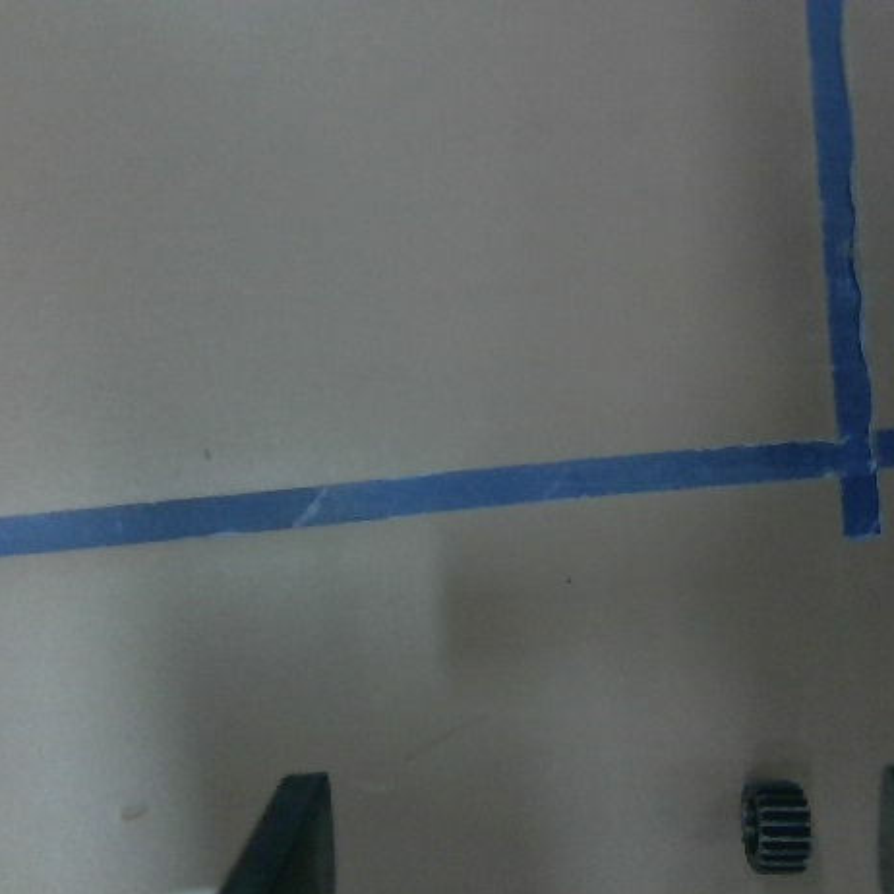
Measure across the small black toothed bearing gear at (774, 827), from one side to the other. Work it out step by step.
Actual span ≈ 1.8 cm
Edges: (742, 827), (811, 827)
Span in pixels = 811 − 742 = 69 px
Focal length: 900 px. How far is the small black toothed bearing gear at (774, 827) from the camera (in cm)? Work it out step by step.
Distance from the camera = focal length × actual span / span in pixels = 900 × 1.8 / 69 = 23.5 cm
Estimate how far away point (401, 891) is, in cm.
23.0
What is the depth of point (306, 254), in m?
0.224
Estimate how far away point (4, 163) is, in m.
0.220
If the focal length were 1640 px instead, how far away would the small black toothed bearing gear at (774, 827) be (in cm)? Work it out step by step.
Distance from the camera = focal length × actual span / span in pixels = 1640 × 1.8 / 69 = 42.8 cm
